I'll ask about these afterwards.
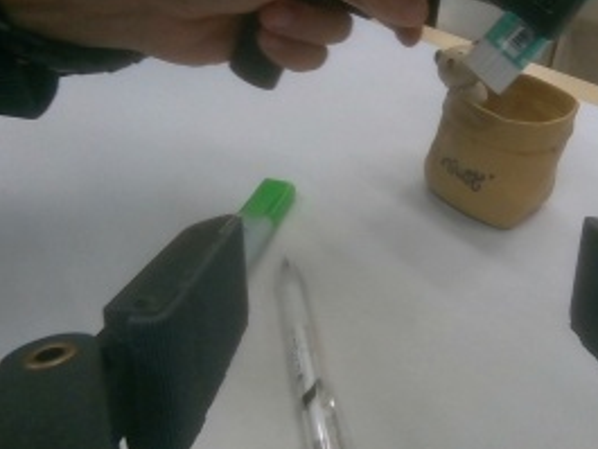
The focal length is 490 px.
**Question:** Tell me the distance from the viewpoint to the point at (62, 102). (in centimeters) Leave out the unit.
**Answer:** 45.8

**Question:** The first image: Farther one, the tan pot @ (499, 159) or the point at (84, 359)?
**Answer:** tan pot @ (499, 159)

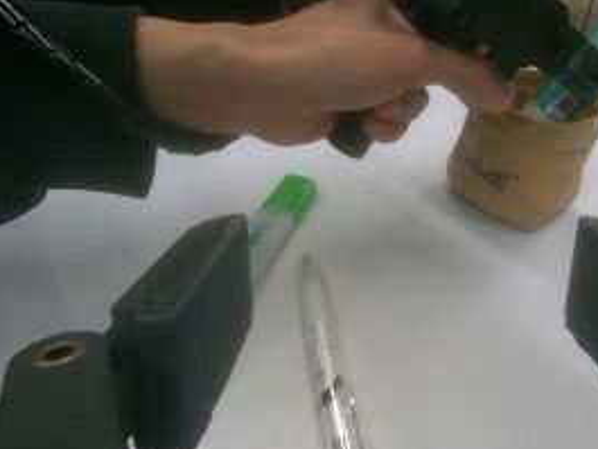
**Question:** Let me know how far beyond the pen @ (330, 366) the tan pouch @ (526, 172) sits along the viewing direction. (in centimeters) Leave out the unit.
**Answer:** 4.8

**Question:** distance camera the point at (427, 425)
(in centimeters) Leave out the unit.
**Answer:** 20.3

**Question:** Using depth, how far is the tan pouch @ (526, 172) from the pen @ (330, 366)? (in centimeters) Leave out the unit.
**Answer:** 15.7

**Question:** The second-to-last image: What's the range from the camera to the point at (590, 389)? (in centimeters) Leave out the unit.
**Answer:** 21.1

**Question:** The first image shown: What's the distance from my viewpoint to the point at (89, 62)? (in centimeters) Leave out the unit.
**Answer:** 23.0

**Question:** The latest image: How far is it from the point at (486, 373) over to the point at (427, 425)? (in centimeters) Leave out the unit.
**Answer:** 3.9

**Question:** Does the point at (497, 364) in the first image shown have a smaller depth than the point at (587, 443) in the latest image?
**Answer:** No.

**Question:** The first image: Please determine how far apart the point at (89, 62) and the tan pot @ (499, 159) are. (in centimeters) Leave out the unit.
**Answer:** 21.5

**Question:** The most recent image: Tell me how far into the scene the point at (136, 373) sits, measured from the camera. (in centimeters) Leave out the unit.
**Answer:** 7.0

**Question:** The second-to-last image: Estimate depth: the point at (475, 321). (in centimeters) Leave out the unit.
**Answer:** 24.6

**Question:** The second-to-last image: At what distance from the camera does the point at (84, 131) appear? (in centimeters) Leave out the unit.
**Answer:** 41.8

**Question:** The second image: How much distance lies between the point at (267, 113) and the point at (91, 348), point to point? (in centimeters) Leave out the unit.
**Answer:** 16.6

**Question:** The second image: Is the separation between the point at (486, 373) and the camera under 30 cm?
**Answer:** Yes.

